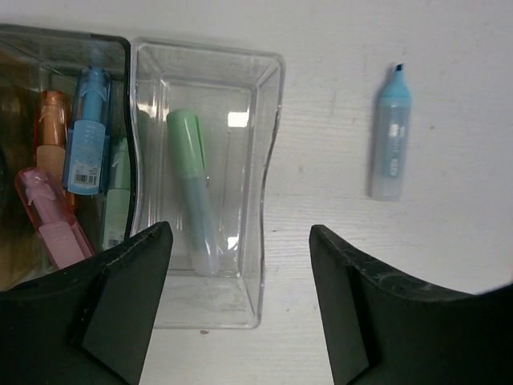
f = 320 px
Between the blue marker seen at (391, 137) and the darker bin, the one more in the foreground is the darker bin.
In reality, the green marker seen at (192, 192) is 1.9cm wide.
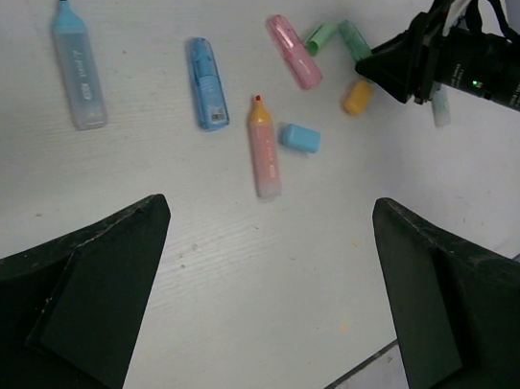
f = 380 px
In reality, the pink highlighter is 2.6cm wide.
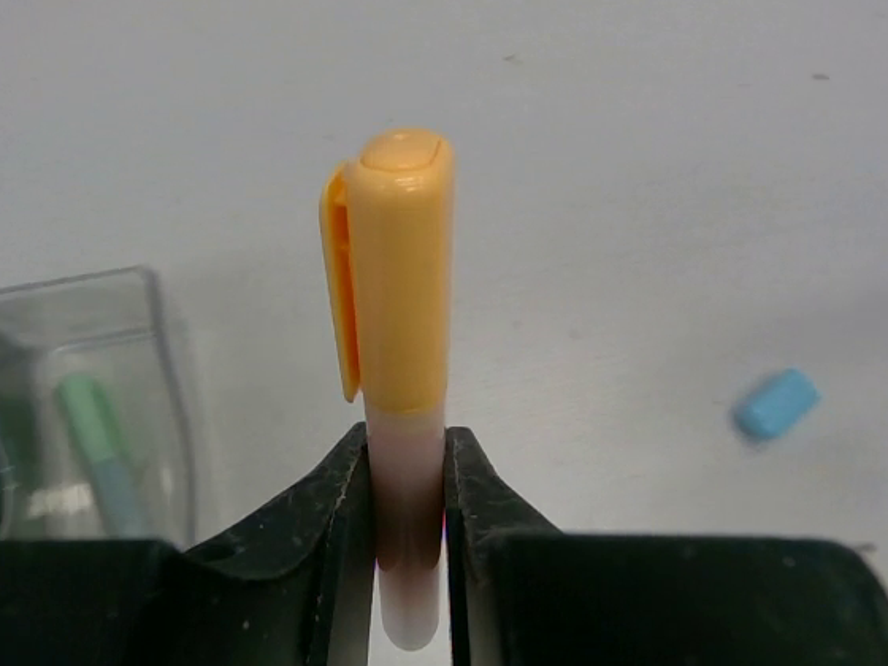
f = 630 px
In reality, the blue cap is 2.6cm wide.
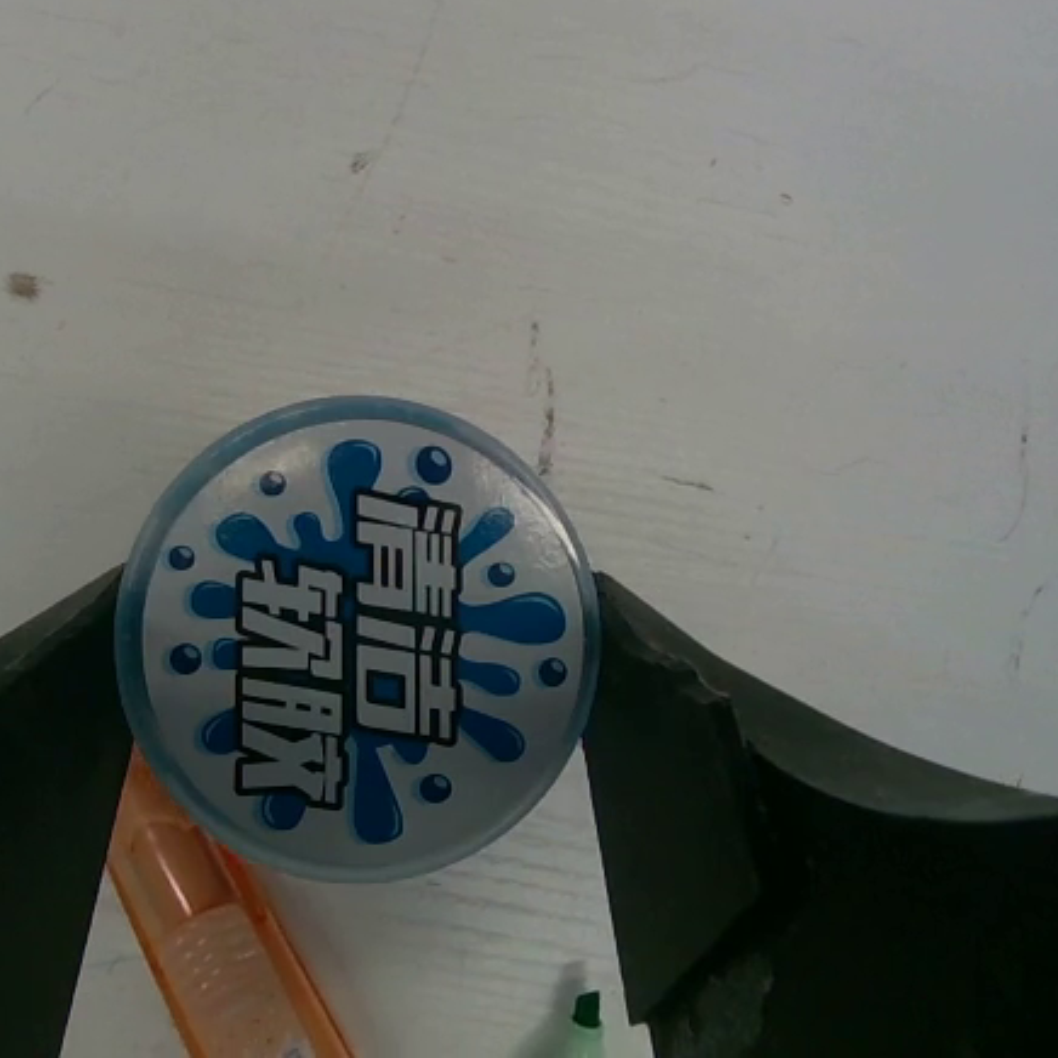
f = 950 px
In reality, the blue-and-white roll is 6.1cm wide.
